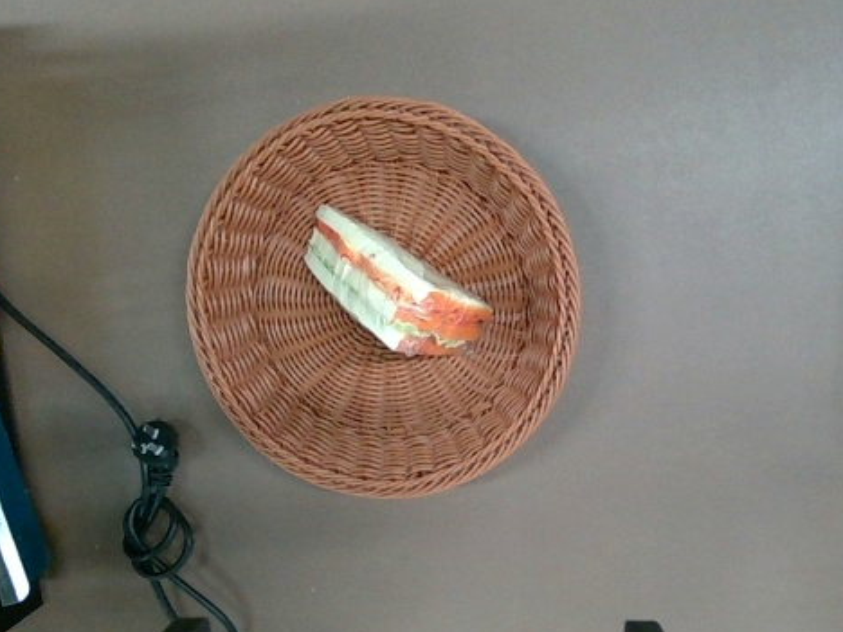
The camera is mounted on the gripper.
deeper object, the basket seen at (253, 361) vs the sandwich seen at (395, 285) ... the basket
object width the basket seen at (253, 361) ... 29.1 centimetres
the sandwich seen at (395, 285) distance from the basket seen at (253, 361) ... 17.2 centimetres
